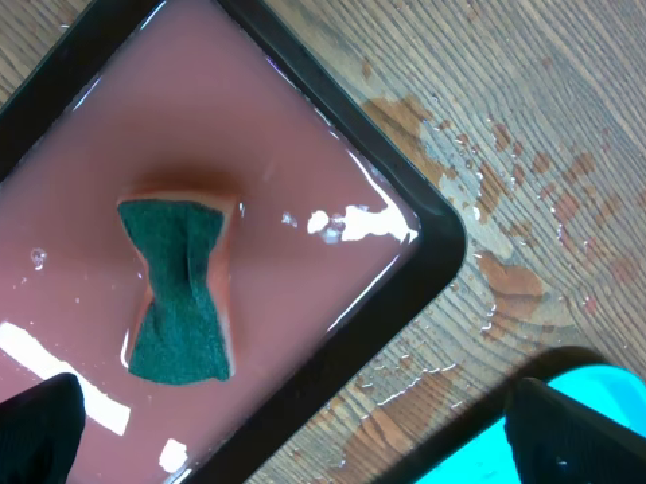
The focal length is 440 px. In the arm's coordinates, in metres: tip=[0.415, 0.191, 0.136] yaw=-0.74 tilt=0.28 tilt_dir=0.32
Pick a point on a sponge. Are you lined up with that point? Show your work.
Sponge: at (176, 222)
Going straight down, the gripper lands at: (257, 253)
Error right in the picture ~ -0.037 m
Error up in the picture ~ 0.021 m
Picture right, in the arm's axes = (cos(yaw), sin(yaw)) = (cos(-0.74), sin(-0.74)) = (0.738, -0.674)
Picture up, in the arm's axes = (-sin(yaw), cos(yaw)) = (0.674, 0.738)
Move = error right * picture right + error up * picture up = -0.037 * (0.738, -0.674) + 0.021 * (0.674, 0.738) = (-0.013, 0.040) m
New position = tip + move = (0.415, 0.191) + (-0.013, 0.040) = (0.402, 0.231) m
Length of the move = sqrt((-0.013)**2 + 0.040**2) = 0.042 m
Lined up (within 0.02 m)? 0.042 >= 0.02, so no
